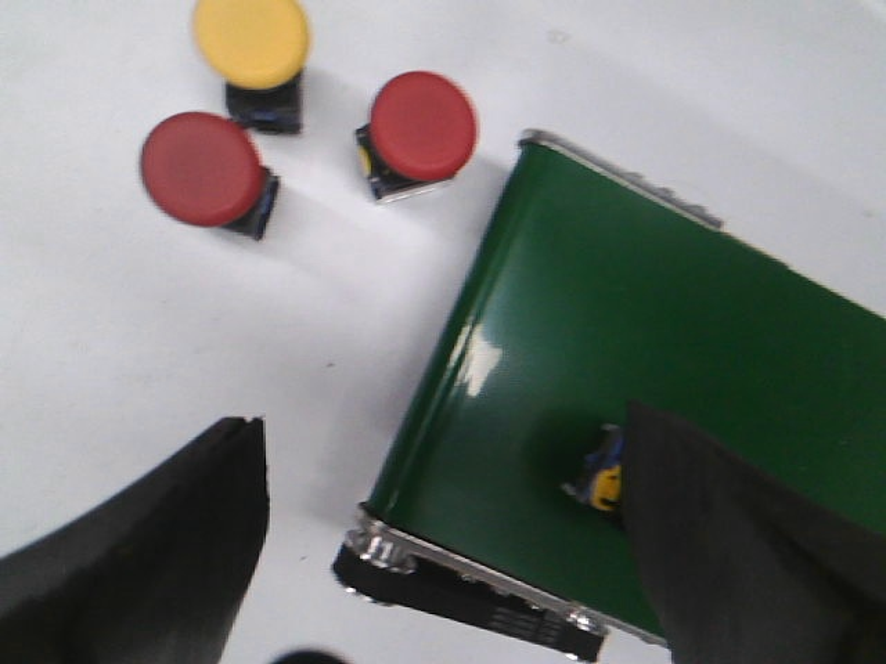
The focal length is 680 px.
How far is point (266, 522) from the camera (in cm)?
11.7
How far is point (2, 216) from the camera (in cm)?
28.1
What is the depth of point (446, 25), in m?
0.32
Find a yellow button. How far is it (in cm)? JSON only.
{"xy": [254, 42], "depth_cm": 22.8}
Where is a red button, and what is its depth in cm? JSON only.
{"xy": [422, 125], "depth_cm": 23.7}
